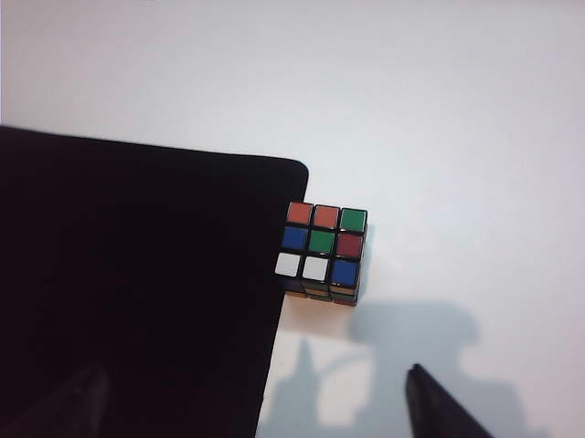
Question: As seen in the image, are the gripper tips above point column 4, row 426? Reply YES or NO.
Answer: YES.

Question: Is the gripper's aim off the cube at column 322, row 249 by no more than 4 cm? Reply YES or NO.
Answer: NO.

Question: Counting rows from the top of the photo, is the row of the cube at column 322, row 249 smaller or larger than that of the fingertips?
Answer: Smaller.

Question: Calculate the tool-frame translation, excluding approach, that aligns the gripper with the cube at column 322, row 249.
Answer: 2.2 cm right, then 8.4 cm down.

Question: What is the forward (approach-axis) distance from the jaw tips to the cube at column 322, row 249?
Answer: Approximately 16.7 cm.

